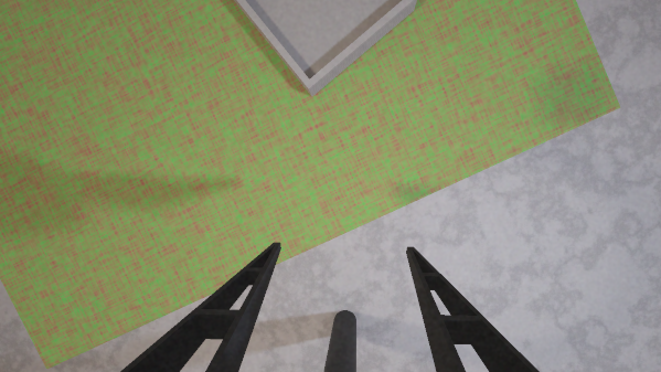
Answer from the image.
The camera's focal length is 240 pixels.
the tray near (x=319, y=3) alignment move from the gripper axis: Left by 1.1 inches; up by 5.8 inches.
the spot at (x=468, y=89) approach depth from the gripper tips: 6.8 inches.
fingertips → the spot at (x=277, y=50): 8.4 inches.
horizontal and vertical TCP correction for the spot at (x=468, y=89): Right by 4.9 inches; up by 2.8 inches.
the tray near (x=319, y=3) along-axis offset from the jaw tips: 8.3 inches.
